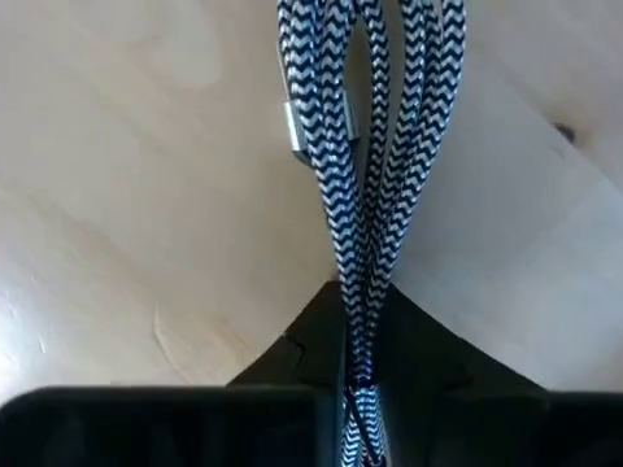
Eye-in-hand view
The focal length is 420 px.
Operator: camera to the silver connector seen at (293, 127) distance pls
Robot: Somewhere near 8.6 cm.
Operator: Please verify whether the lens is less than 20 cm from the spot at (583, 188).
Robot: yes
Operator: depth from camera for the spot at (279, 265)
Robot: 10.9 cm, roughly.
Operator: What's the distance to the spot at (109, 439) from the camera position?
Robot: Its depth is about 3.6 cm.
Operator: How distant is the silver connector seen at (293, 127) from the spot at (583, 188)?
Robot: roughly 7.1 cm
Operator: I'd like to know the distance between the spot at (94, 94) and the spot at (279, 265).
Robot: Somewhere around 5.9 cm.
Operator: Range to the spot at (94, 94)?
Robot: Approximately 9.6 cm.
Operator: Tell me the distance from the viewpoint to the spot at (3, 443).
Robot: It's 3.6 cm away.
